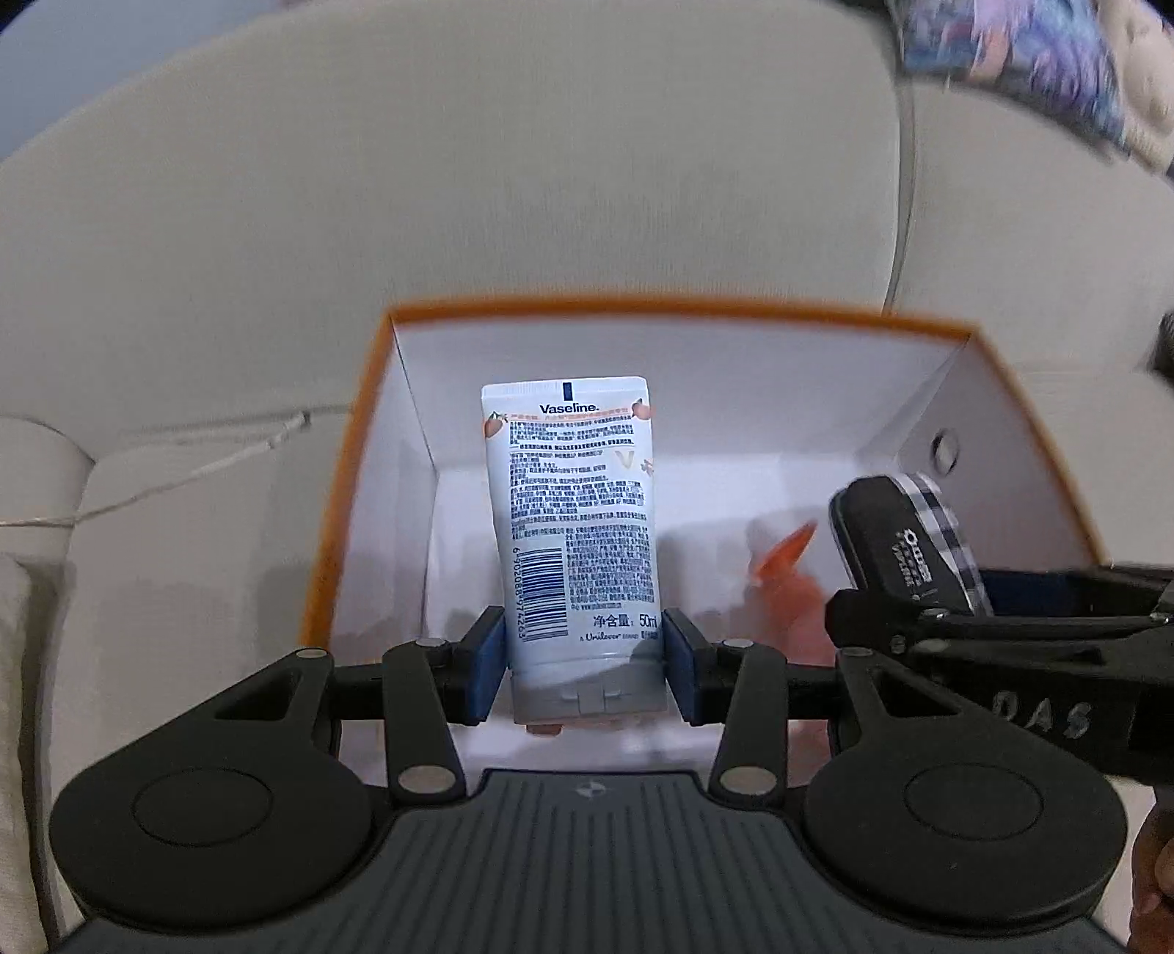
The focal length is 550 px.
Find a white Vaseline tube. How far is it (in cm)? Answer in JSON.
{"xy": [575, 514], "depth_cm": 15.1}
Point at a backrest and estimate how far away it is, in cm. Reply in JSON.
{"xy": [512, 183], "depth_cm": 31.0}
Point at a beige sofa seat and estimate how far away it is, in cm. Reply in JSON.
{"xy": [183, 558], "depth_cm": 28.9}
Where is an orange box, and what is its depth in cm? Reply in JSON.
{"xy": [346, 468], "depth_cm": 18.1}
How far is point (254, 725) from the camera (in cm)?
6.4
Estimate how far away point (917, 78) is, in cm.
28.1
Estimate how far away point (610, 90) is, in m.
0.284
